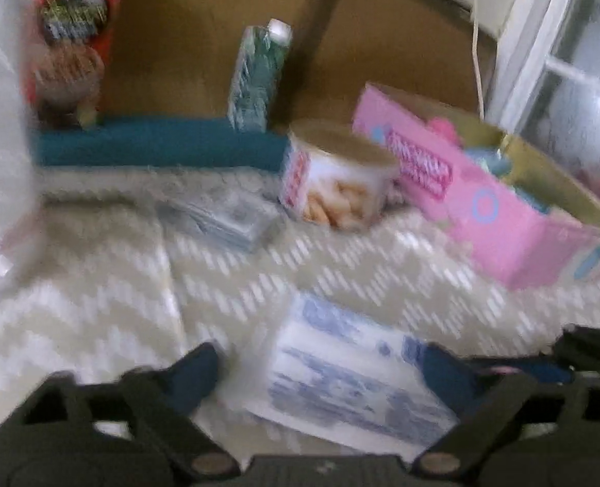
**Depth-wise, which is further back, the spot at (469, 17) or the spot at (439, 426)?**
spot at (469, 17)

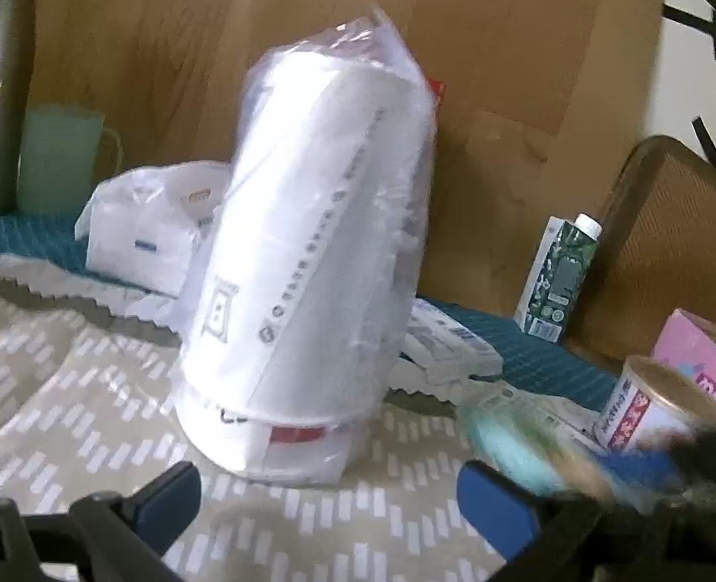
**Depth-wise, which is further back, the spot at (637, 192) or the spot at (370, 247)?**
spot at (637, 192)

